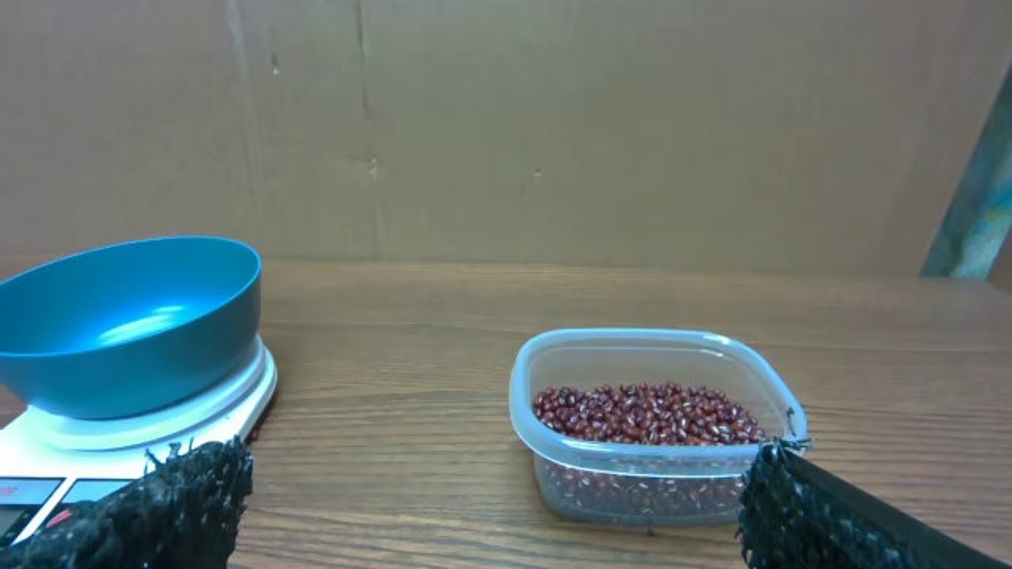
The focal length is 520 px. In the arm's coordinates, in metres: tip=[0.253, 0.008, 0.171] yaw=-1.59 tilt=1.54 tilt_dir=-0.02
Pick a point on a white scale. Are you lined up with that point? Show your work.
White scale: at (71, 459)
Where the gripper would land if lowered straight down: below the picture
Gap right in the picture: about -0.258 m
Gap up in the picture: about 0.156 m
Picture right, in the arm's axes = (cos(yaw), sin(yaw)) = (cos(-1.59), sin(-1.59)) = (-0.019, -1.000)
Picture up, in the arm's axes = (-sin(yaw), cos(yaw)) = (1.000, -0.019)
Move = gap right * picture right + gap up * picture up = -0.258 * (-0.019, -1.000) + 0.156 * (1.000, -0.019) = (0.161, 0.255) m
New position = tip + move = (0.253, 0.008) + (0.161, 0.255) = (0.414, 0.263) m
Length of the move = sqrt(0.161^2 + 0.255^2) = 0.302 m
Lined up (within 0.02 m)? 0.302 >= 0.02, so no
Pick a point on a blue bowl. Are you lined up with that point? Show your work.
Blue bowl: at (132, 316)
Where the gripper would land if lowered straight down: below the picture
Gap right in the picture: about -0.293 m
Gap up in the picture: about 0.278 m
Picture right, in the arm's axes = (cos(yaw), sin(yaw)) = (cos(-1.59), sin(-1.59)) = (-0.019, -1.000)
Picture up, in the arm's axes = (-sin(yaw), cos(yaw)) = (1.000, -0.019)
Move = gap right * picture right + gap up * picture up = -0.293 * (-0.019, -1.000) + 0.278 * (1.000, -0.019) = (0.284, 0.288) m
New position = tip + move = (0.253, 0.008) + (0.284, 0.288) = (0.537, 0.296) m
Length of the move = sqrt(0.284^2 + 0.288^2) = 0.404 m
Lined up (within 0.02 m)? 0.404 >= 0.02, so no
